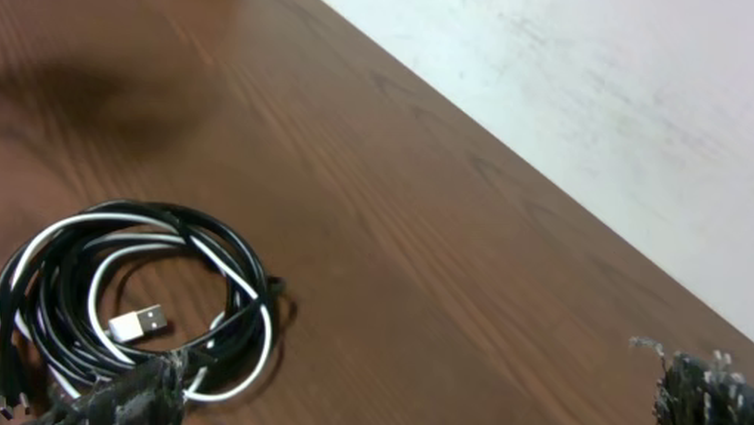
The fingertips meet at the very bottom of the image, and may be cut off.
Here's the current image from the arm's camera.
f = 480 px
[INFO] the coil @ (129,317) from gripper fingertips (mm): 226
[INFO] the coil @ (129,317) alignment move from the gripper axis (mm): left 155, down 79
